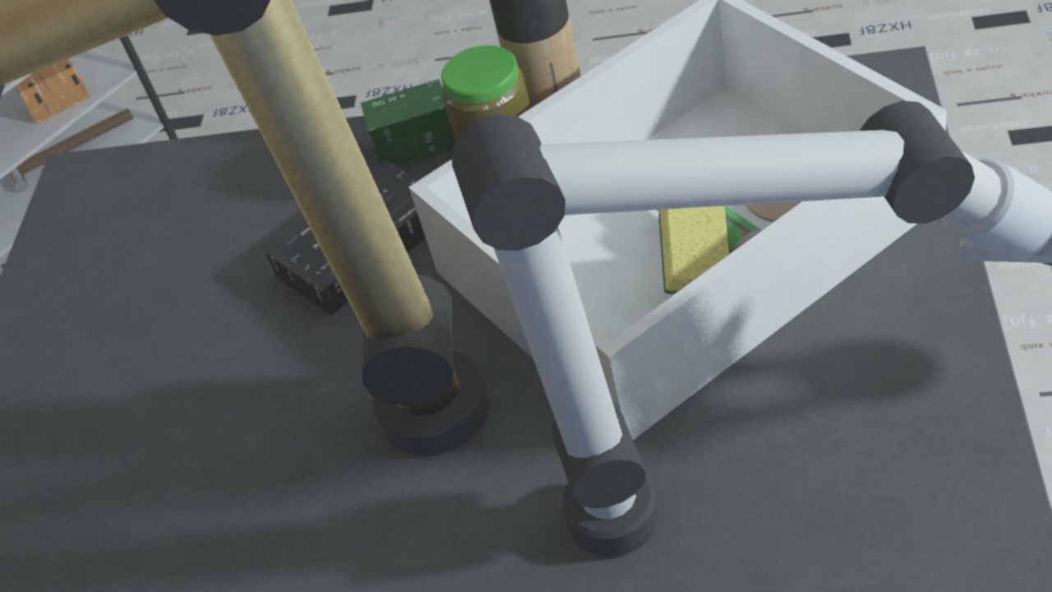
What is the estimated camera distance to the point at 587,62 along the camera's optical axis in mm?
2906

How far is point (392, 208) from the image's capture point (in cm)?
139.6

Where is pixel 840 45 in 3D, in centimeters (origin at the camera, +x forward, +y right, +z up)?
(279.0, 64.8, 51.6)

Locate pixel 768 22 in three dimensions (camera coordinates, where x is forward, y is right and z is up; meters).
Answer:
(1.356, 0.243, 0.274)

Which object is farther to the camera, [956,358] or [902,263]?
[902,263]

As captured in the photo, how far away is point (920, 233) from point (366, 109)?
59.8 cm

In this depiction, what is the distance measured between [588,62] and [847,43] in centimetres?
54.1

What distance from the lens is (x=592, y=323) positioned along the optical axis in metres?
1.286

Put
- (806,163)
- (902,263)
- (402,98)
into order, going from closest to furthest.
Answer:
(806,163) → (902,263) → (402,98)

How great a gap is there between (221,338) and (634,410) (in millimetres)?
452

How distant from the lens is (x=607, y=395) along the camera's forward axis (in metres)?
1.009

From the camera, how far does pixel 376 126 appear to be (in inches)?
57.31

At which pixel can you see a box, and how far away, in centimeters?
(408, 123), 146.0 centimeters

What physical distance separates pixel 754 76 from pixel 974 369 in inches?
16.39

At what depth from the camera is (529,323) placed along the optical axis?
0.924 metres

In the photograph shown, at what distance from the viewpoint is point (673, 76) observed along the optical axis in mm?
1420

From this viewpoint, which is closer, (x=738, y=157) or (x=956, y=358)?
(x=738, y=157)

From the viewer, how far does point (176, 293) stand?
142.5cm
